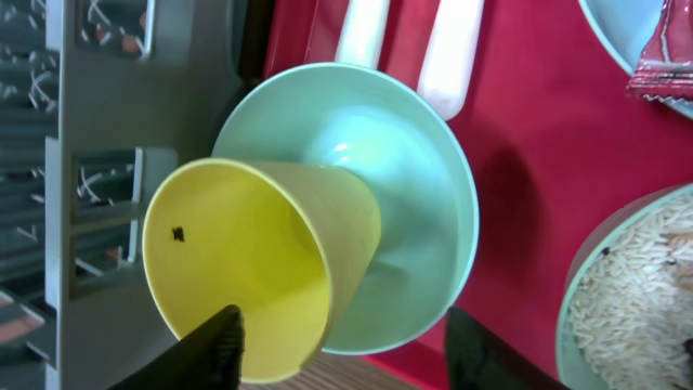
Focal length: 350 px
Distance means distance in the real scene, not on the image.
point (326,248) to point (460,77) dist: 10 cm
point (460,77) observed depth: 15 cm
point (381,298) depth from viewpoint: 17 cm
depth to point (613,64): 14 cm
point (468,133) range from camera: 16 cm
which farther point (326,248) vs point (97,324): point (97,324)
